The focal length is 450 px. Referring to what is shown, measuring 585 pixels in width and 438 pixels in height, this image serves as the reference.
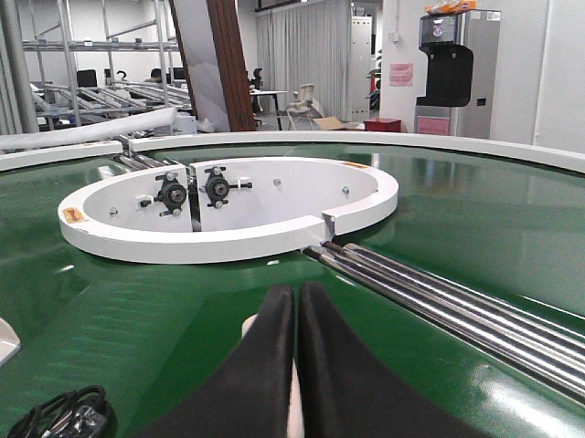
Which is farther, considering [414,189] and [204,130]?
[204,130]

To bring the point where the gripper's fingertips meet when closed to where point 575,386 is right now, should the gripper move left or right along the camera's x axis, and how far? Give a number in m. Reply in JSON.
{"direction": "right", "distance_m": 0.236}

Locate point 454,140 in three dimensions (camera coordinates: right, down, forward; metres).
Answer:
(0.531, -0.202, 1.483)

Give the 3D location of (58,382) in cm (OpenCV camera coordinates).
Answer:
(-20.7, 16.1, 40.3)

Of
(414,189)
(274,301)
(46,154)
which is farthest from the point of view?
(46,154)

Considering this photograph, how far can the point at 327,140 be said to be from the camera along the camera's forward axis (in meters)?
1.716

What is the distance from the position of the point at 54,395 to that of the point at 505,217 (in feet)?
2.393

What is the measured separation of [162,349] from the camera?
1.465 ft

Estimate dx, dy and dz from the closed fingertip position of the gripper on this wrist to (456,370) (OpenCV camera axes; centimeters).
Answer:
(14.6, 12.0, 28.5)

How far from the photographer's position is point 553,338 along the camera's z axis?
0.447m

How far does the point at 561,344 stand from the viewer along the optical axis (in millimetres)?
437

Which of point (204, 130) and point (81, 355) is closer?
point (81, 355)

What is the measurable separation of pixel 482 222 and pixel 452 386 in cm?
46.0

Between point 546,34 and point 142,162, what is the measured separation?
3.120 meters

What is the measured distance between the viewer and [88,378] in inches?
16.08

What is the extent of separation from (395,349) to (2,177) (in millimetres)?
1184

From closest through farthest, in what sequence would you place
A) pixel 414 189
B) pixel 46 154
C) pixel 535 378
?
pixel 535 378
pixel 414 189
pixel 46 154

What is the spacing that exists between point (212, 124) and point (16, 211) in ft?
4.798

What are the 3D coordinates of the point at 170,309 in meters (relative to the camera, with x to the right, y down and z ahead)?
(-0.139, 0.123, 0.518)

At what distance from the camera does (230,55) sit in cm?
204.3

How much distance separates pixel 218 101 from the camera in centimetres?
218.6

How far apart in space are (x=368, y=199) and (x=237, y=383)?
726 millimetres

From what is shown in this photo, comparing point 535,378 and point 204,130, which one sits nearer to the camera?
point 535,378

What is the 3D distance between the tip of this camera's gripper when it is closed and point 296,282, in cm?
46.3

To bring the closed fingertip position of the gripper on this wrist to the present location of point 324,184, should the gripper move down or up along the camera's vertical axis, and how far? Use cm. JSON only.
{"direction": "up", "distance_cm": 7.4}

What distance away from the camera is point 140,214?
101.1 cm

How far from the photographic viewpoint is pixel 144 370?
1.368 ft
